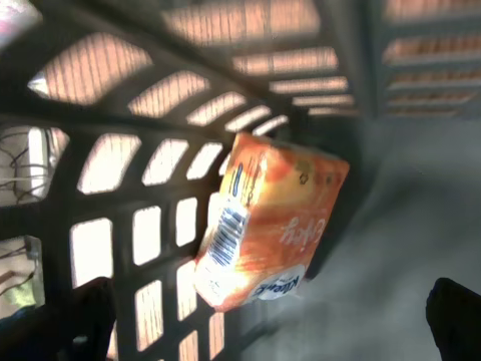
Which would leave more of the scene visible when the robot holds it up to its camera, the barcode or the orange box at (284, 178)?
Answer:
the barcode
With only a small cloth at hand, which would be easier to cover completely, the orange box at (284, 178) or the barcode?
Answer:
the barcode
